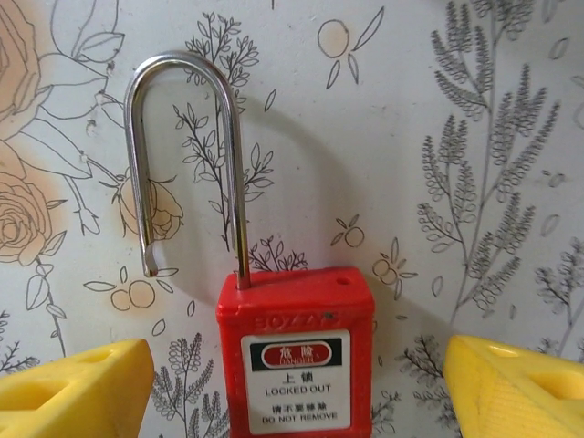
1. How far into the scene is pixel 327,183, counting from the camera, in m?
0.097m
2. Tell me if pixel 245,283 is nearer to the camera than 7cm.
no
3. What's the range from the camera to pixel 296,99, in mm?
91mm
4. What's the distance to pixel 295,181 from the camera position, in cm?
9.7cm
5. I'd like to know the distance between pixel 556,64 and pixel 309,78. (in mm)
64mm
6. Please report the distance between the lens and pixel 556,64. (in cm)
9.1cm
